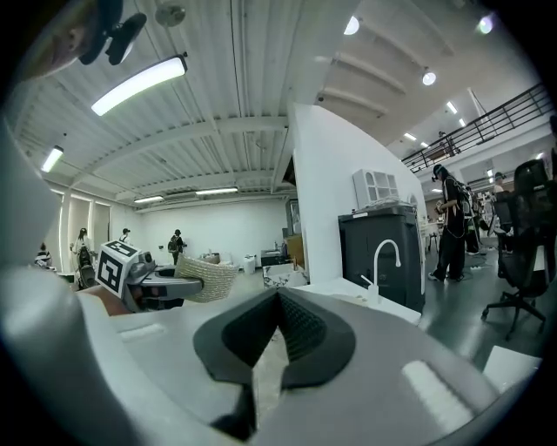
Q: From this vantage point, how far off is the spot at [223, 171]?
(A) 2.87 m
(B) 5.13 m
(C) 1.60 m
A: (A) 2.87 m
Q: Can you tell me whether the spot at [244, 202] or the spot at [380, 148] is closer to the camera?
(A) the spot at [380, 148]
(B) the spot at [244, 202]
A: (A) the spot at [380, 148]
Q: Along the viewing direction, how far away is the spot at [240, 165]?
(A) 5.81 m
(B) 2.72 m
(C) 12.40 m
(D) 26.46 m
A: (B) 2.72 m
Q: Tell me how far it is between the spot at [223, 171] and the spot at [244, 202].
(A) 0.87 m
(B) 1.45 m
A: (B) 1.45 m
